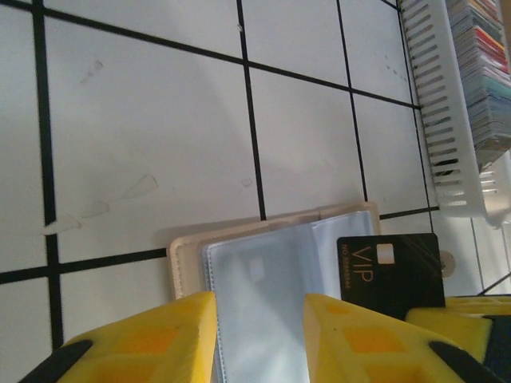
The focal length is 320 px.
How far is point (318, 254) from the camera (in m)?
0.186
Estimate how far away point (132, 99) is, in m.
0.139
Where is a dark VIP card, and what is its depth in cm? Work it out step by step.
Pixel: (391, 273)
Endpoints: (340, 280), (441, 274)
Size in the image = √((441 − 340)² + (280 − 274)²) = 101 px
True size ≈ 5.2 cm
Distance = focal length × true size / size in the image = 320 × 5.2 / 101 = 16.5 cm
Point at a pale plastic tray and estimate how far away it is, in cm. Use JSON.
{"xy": [467, 193], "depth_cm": 27.8}
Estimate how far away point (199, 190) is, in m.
0.153
